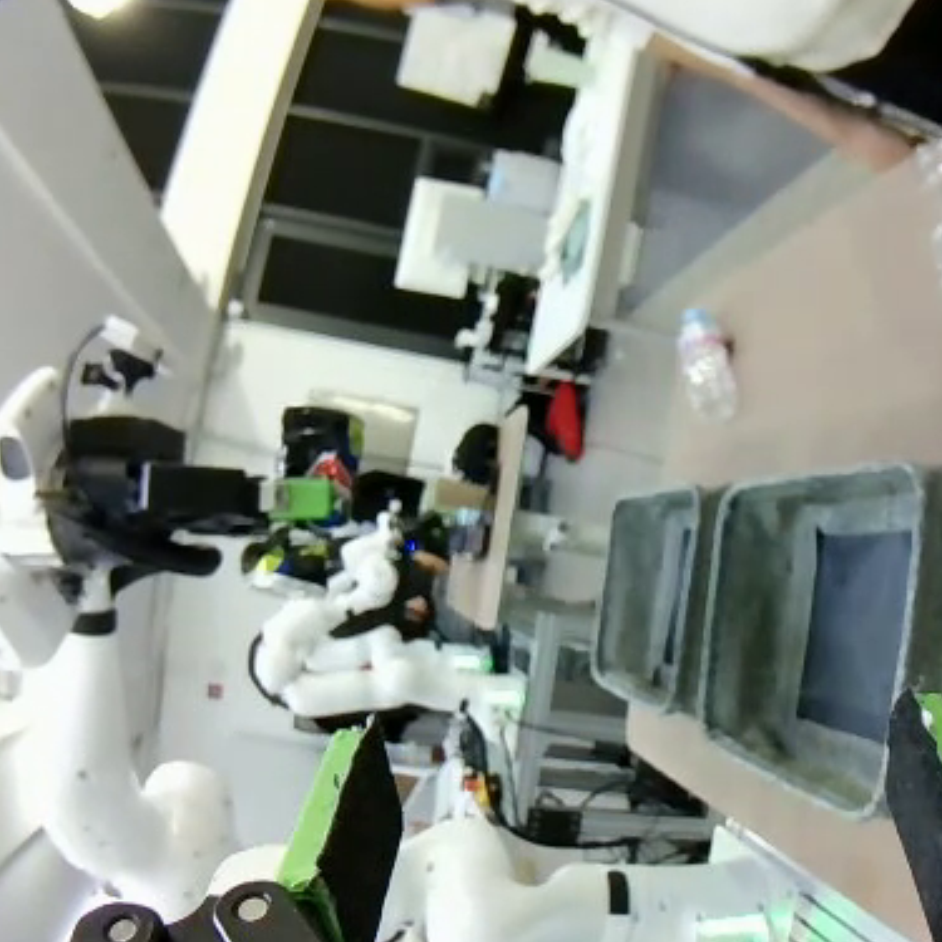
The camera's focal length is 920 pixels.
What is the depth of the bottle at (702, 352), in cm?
108.3
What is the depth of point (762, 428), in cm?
92.9
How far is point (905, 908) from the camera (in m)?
0.555
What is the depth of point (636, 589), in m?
1.100
